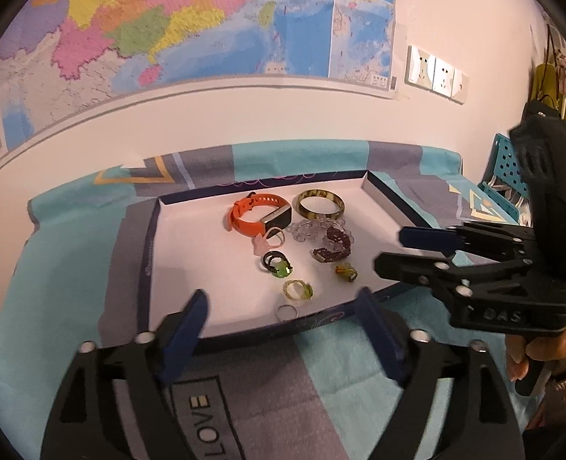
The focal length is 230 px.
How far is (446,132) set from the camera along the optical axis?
439 millimetres

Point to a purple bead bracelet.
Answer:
(335, 246)

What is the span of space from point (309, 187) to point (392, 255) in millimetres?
190

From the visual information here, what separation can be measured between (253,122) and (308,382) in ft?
1.12

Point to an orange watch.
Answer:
(259, 214)

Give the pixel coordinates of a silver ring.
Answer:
[287,312]

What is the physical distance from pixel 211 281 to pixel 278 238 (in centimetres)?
8.4

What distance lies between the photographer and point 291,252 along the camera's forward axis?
226 millimetres

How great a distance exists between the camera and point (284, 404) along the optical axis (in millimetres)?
120

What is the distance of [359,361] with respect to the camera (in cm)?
14.4

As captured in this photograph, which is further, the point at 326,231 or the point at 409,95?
the point at 409,95

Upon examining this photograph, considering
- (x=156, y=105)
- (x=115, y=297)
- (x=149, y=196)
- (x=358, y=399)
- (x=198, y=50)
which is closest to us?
(x=358, y=399)

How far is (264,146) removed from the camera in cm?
34.4

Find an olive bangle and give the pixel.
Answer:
(321, 209)

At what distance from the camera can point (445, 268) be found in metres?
0.10

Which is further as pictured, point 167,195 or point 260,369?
point 167,195

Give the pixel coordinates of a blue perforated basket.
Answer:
[508, 167]

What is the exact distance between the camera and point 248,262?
212mm

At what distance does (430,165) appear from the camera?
460 millimetres

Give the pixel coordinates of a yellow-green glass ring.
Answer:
(346, 271)

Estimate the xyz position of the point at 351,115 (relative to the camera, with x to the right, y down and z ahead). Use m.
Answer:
(0.125, -0.209, 0.361)

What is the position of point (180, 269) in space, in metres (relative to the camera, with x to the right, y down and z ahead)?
(-0.098, 0.038, 0.201)

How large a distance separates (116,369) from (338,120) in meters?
0.42
